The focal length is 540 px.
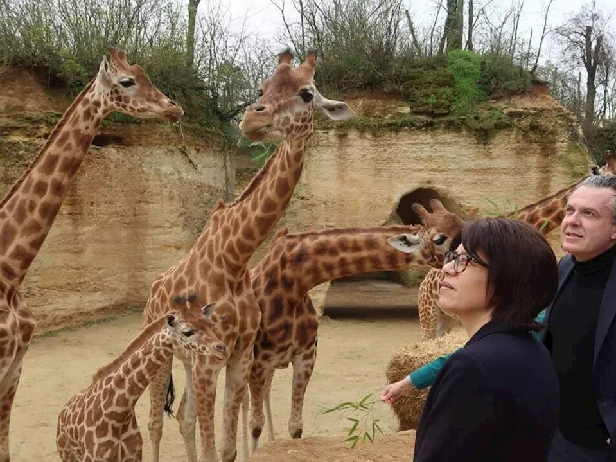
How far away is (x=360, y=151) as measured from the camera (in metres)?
10.2

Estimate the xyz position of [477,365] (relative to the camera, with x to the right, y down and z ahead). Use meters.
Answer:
(0.39, 0.31, 1.26)

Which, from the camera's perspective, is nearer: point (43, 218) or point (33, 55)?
point (43, 218)

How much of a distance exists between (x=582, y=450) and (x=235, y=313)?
2279 millimetres

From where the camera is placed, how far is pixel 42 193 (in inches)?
141

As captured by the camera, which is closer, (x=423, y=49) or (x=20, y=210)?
(x=20, y=210)

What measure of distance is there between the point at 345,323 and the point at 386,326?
79 centimetres

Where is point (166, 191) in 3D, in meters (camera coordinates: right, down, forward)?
(-2.67, -0.74, 10.21)

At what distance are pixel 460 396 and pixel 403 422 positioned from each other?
167 inches

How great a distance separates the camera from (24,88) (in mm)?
9390

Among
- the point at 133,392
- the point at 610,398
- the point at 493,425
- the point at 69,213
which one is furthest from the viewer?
the point at 69,213

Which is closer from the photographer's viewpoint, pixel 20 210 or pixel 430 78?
pixel 20 210

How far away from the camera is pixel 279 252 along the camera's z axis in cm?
449

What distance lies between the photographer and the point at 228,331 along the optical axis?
365 cm

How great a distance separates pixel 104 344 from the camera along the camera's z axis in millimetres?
8543

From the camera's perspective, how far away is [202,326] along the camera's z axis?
3121 millimetres

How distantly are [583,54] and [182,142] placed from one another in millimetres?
17529

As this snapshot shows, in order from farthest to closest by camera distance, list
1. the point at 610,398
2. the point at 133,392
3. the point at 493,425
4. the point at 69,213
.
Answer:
1. the point at 69,213
2. the point at 133,392
3. the point at 610,398
4. the point at 493,425

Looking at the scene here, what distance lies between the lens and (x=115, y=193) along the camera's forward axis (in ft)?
32.0

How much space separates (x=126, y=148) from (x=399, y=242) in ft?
23.5

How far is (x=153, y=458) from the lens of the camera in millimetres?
4449

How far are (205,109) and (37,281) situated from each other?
16.0 ft

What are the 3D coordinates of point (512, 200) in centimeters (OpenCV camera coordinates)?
(382, -58, 1023)
